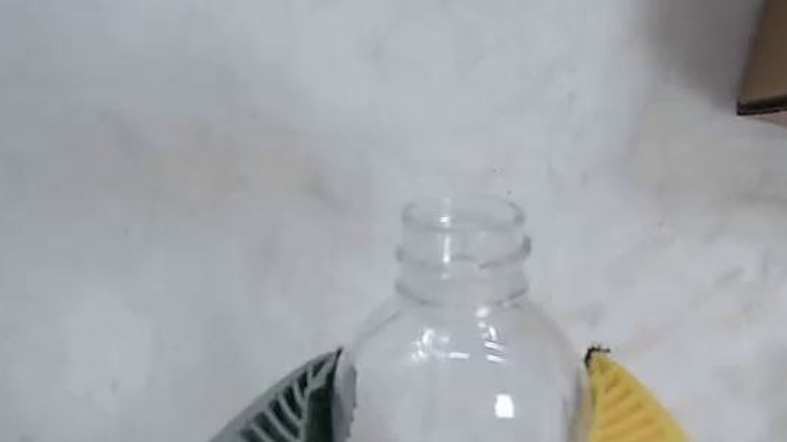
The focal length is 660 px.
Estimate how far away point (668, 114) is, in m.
0.183
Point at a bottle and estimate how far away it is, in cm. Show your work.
Pixel: (431, 415)
Edges: (333, 408), (583, 408)
Size in the image = 583 - 333 = 250 px
Physical size ≈ 4.3 cm
Depth = focal length · physical size / size in the image = 660 · 4.3 / 250 = 11.4 cm
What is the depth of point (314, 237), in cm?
19.1
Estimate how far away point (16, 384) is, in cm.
20.0
